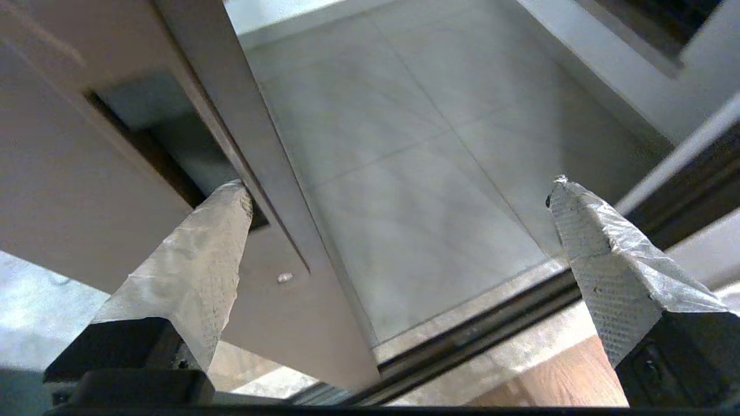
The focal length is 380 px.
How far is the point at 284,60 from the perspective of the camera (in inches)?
66.95

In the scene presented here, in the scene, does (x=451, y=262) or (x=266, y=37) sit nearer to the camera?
(x=451, y=262)

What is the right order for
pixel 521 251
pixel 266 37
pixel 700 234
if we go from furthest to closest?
pixel 266 37 > pixel 521 251 > pixel 700 234

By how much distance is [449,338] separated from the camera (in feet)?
3.770

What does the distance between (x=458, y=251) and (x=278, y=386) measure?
72.6 cm

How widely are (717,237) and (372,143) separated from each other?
3.548 feet

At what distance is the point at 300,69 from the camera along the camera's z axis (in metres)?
1.680

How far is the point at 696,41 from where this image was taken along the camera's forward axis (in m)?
1.158

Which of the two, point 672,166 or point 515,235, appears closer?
point 672,166

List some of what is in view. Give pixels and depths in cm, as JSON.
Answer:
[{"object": "floor track", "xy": [491, 330], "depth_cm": 115.3}]

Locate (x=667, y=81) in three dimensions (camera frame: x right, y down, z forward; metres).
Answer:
(1.022, -0.448, 1.281)

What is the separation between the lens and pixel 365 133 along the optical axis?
60.05 inches

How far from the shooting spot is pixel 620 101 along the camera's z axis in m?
1.479

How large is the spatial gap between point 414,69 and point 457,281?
951 millimetres

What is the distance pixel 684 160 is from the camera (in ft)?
2.394

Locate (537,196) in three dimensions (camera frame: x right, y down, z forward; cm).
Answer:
(61.0, -5.7, 136.3)

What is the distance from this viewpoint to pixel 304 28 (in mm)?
1777

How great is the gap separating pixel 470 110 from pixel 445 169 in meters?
0.307
